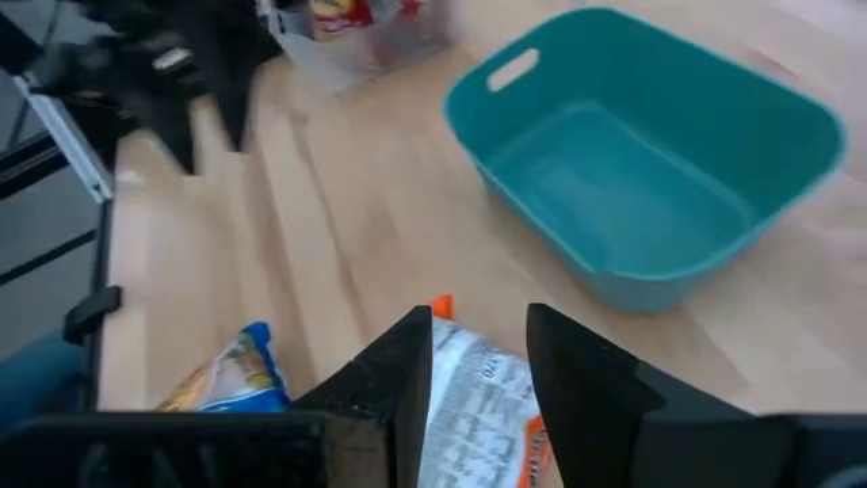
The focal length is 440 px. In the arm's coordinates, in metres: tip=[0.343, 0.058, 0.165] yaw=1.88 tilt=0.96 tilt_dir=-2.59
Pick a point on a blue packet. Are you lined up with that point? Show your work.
Blue packet: pixel (236, 385)
Going straight down, the gripper lands at: (550, 429)
Offset right in the image ≈ -0.185 m
Offset up in the image ≈ 0.026 m
Image right, in the arm's axes = (cos(yaw), sin(yaw)) = (cos(1.88), sin(1.88)) = (-0.304, 0.953)
Image up, in the arm's axes = (-sin(yaw), cos(yaw)) = (-0.953, -0.304)
Move = offset right · image right + offset up · image up = -0.185 · (-0.304, 0.953) + 0.026 · (-0.953, -0.304) = (0.031, -0.184) m
Goal = tip + move = (0.343, 0.058) + (0.031, -0.184) = (0.374, -0.126) m
Distance to move = √(0.031² + (-0.184)²) = 0.187 m
Lined up (within 0.02 m)? 0.187 ≥ 0.02, so no
